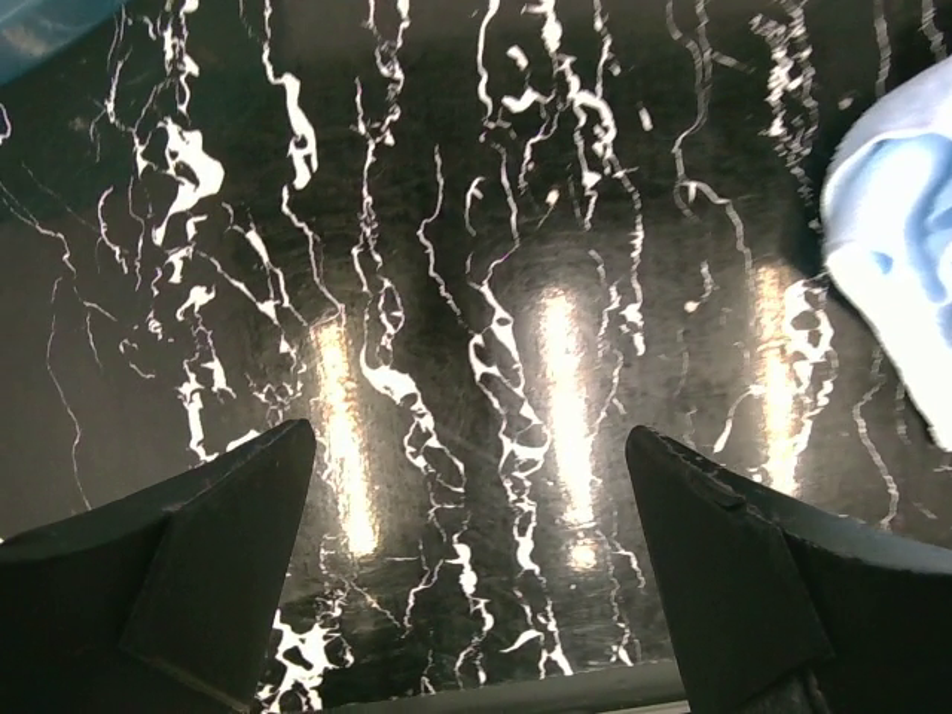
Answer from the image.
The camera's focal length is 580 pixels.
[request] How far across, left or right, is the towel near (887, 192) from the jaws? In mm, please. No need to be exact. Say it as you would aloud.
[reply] One hundred ninety-four millimetres right
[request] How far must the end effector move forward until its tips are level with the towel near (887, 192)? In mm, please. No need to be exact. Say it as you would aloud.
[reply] One hundred fifty-six millimetres
